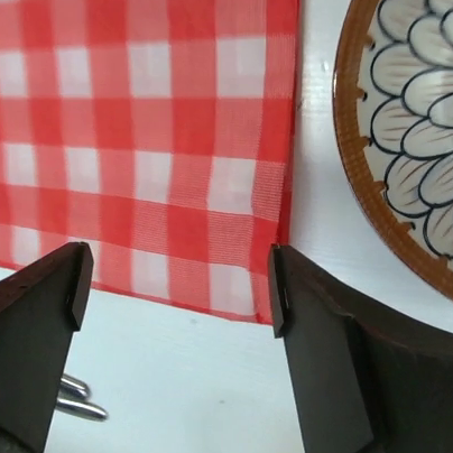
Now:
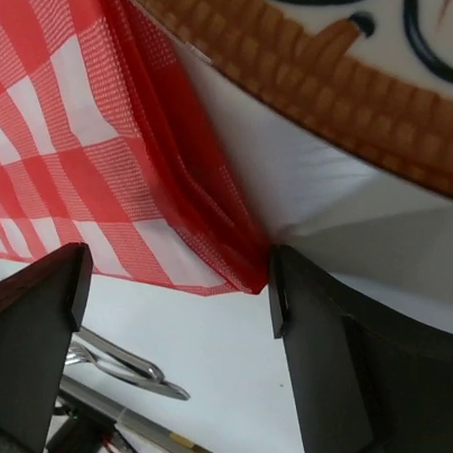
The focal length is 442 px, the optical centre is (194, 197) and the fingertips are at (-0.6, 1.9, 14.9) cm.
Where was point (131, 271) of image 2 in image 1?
[173, 295]
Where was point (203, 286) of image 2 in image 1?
[237, 314]
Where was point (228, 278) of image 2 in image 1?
[260, 314]
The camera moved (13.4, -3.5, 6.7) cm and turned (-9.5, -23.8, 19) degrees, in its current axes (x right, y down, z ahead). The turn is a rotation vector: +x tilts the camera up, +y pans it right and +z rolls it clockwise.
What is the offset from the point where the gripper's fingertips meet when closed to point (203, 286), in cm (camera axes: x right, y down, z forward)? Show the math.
Match in image 1: (237, 314)
Lens distortion: small
Without the rotation = (237, 314) rotated by (9.5, 23.8, -19) degrees = (465, 195)
Parallax in x = 465 - 203 = 262 px
Pixels from centre = 465 - 194 = 271 px
Depth = (focal length · move right - pixels from centre · move ahead) / parallax = (442 · 13.4 - 271 · 6.7) / 262 = (5922.8 - 1815.7) / 262 = 4107.1 / 262 = 15.7 cm
Right of the camera = (x - centre x) · depth / focal length = (203 - 194) · 15.7 / 442 = 0.3 cm
Down from the camera = (y - centre y) · depth / focal length = (286 - 197) · 15.7 / 442 = 3.2 cm
From the fingertips = (right, down, depth) - fingertips = (0.3, 3.2, 15.7) - (-0.6, 1.9, 14.9) = (0.9, 1.3, 0.8) cm
Between the fingers? maybe
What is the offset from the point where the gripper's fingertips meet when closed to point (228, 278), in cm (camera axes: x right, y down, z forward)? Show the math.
Match in image 1: (260, 314)
Lens distortion: small
Without the rotation = (260, 314) rotated by (9.5, 23.8, -19) degrees = (495, 187)
Parallax in x = 495 - 228 = 267 px
Pixels from centre = 495 - 194 = 301 px
Depth = (focal length · move right - pixels from centre · move ahead) / parallax = (442 · 13.4 - 301 · 6.7) / 267 = (5922.8 - 2016.7) / 267 = 3906.1 / 267 = 14.6 cm
Right of the camera = (x - centre x) · depth / focal length = (228 - 194) · 14.6 / 442 = 1.1 cm
Down from the camera = (y - centre y) · depth / focal length = (278 - 197) · 14.6 / 442 = 2.7 cm
From the fingertips = (right, down, depth) - fingertips = (1.1, 2.7, 14.6) - (-0.6, 1.9, 14.9) = (1.7, 0.8, -0.3) cm
Between the fingers? yes
